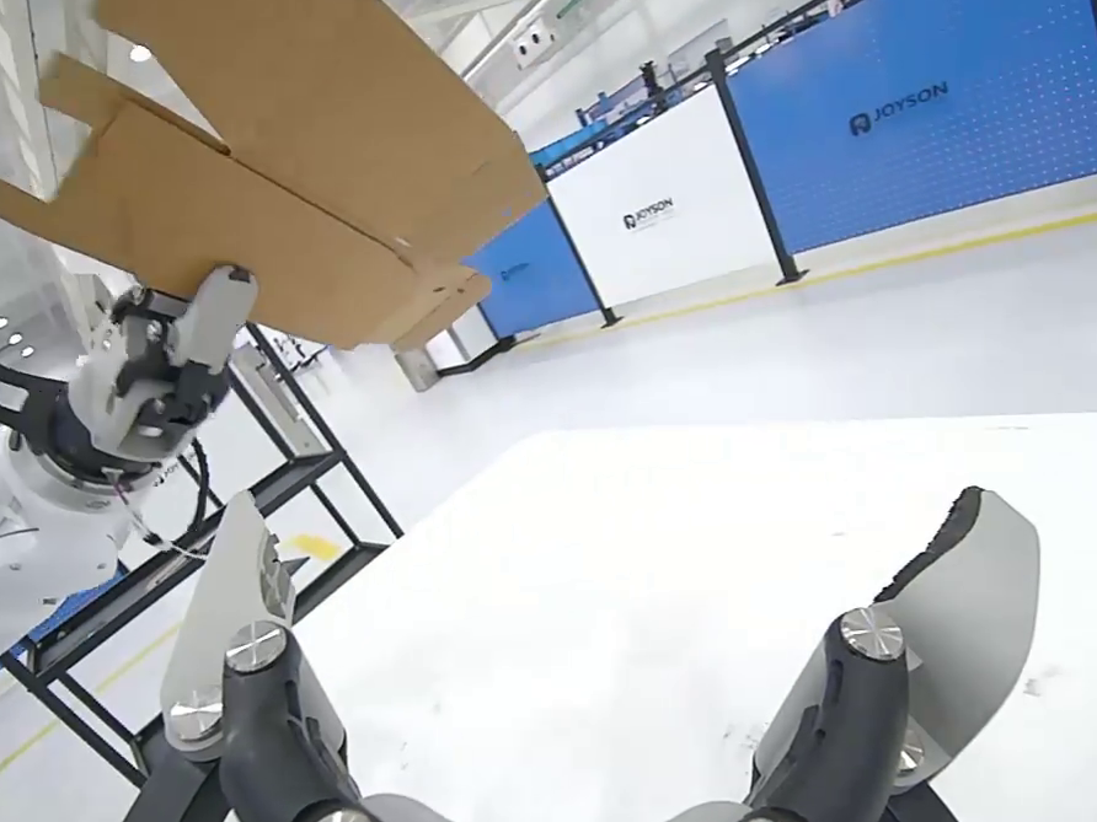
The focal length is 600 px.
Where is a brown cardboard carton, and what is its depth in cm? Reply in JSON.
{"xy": [311, 81], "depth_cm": 20.9}
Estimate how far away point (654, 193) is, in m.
3.27
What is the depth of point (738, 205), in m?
3.05
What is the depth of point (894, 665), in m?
0.08
